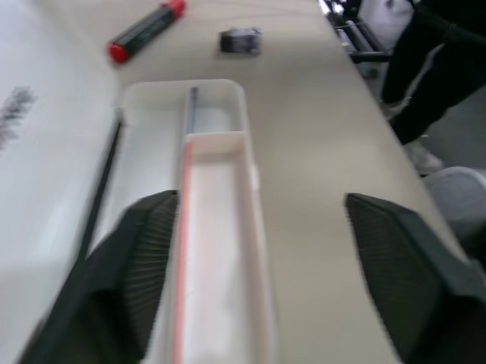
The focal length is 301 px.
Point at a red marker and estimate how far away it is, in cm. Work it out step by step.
Pixel: (146, 31)
Edge pixels: (141, 20), (154, 37)
Apparent size = sqrt((154 - 141)^2 + (37 - 20)^2) = 21 px
Actual size: about 2.0 cm
Depth = focal length * actual size / apparent size = 301 * 2.0 / 21 = 28.7 cm
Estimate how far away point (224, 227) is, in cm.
15.6
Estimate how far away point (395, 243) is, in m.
0.071
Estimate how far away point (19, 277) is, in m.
0.101
